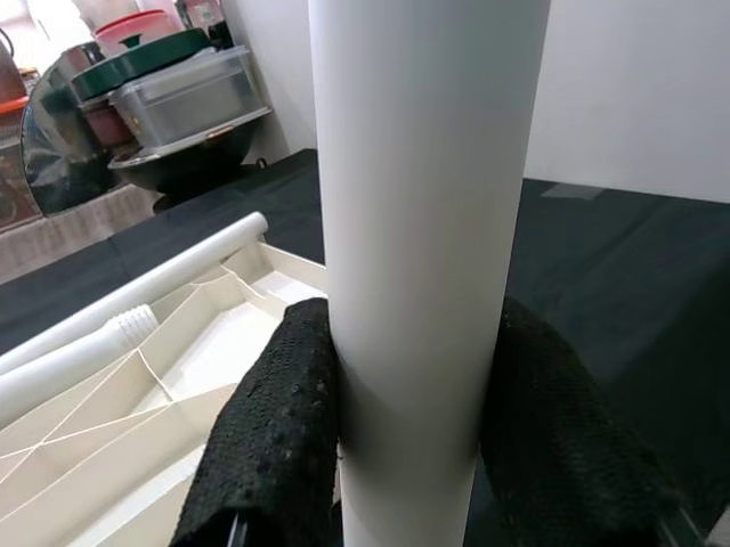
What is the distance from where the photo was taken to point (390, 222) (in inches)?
2.44

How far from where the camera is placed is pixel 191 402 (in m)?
0.280

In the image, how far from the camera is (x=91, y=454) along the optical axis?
0.292 metres

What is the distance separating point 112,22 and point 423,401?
1.296m

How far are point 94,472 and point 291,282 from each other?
8.43 inches

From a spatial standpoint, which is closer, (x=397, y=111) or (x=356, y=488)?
(x=397, y=111)

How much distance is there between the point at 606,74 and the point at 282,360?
0.447 m

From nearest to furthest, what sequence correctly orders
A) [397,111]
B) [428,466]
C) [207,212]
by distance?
[397,111]
[428,466]
[207,212]

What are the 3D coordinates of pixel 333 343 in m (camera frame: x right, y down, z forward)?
(-0.006, 0.012, 0.077)

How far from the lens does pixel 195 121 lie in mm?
881

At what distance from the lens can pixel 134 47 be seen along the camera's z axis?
84.3 cm

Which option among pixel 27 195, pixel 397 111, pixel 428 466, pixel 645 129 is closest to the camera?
pixel 397 111

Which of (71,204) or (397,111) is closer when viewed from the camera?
(397,111)

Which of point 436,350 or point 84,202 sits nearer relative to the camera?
point 436,350

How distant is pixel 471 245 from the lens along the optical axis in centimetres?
6.3

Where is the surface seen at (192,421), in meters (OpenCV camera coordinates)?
(-0.107, 0.090, 0.278)

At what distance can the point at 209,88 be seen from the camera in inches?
34.51

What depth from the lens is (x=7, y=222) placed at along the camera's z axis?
0.998 m

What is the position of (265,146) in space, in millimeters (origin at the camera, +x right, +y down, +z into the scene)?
(-228, -276, 1017)

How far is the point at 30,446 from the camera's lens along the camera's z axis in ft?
1.060

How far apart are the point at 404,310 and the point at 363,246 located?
0.011 m

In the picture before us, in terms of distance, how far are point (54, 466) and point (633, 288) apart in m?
0.391

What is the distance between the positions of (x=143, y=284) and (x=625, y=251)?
1.355 feet
